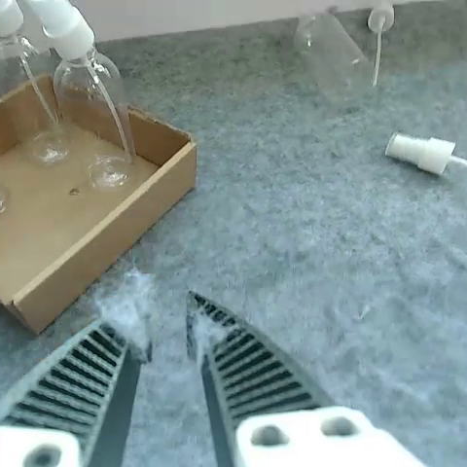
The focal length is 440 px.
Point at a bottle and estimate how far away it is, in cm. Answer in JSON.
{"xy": [89, 89], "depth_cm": 26.4}
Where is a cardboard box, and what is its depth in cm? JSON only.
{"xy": [60, 231], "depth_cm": 31.1}
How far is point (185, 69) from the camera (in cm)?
41.9
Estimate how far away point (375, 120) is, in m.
0.350
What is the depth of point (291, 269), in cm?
27.5
